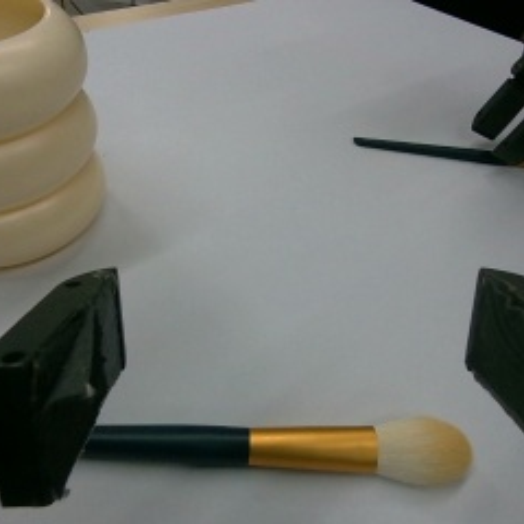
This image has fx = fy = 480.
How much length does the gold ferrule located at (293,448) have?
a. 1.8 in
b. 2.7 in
a
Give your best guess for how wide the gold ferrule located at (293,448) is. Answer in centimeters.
1.3 cm.
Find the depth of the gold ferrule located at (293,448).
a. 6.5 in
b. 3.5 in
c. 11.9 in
a
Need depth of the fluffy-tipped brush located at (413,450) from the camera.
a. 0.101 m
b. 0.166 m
b
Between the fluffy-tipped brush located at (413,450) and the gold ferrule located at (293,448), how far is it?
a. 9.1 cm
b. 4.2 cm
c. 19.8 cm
b
